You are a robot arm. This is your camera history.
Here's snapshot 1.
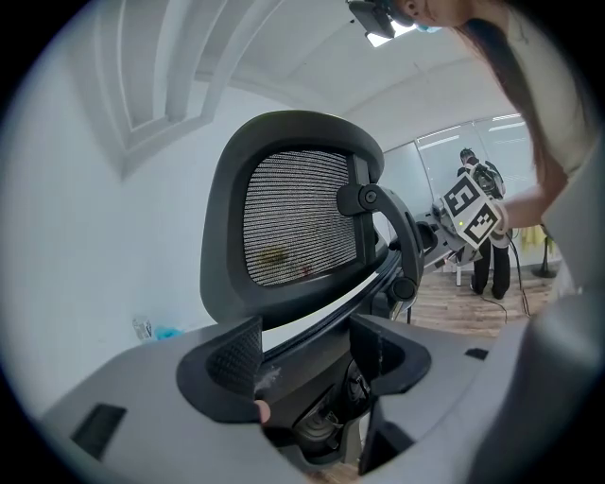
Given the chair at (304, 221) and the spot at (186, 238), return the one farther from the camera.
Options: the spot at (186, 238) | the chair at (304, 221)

the spot at (186, 238)

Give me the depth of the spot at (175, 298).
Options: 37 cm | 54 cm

54 cm

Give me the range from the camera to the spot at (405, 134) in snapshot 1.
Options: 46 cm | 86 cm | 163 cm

163 cm

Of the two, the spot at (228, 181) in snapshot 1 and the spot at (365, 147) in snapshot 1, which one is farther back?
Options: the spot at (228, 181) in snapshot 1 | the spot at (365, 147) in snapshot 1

the spot at (365, 147) in snapshot 1

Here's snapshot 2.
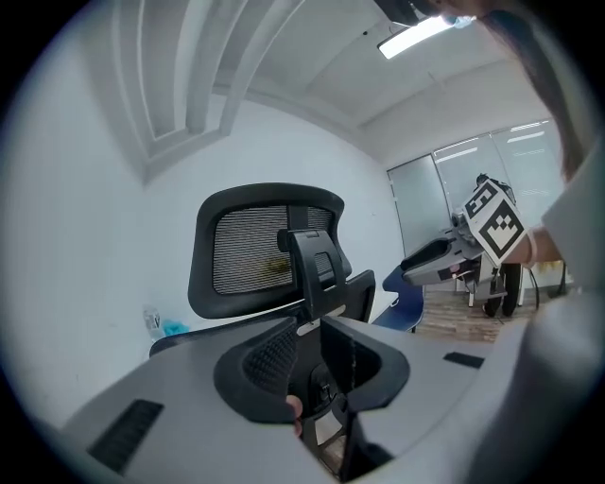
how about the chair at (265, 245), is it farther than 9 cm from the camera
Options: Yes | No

Yes

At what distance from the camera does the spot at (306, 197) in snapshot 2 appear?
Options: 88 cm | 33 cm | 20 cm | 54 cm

20 cm

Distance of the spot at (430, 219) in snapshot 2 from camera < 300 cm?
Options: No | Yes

Yes

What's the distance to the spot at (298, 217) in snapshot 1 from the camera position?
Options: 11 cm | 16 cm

11 cm

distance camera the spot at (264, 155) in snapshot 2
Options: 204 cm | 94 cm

94 cm

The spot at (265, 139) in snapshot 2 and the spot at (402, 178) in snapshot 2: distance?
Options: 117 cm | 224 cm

224 cm

